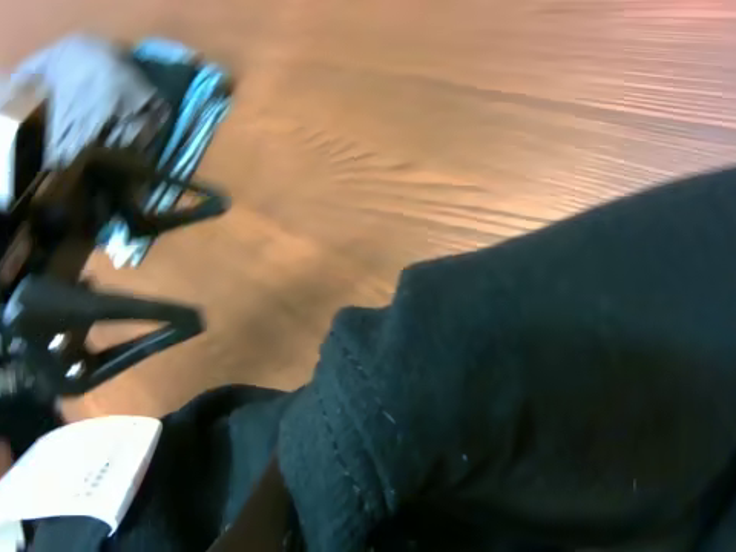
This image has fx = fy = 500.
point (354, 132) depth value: 56.5 cm
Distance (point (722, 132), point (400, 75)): 30.1 cm
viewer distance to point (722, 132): 37.7 cm
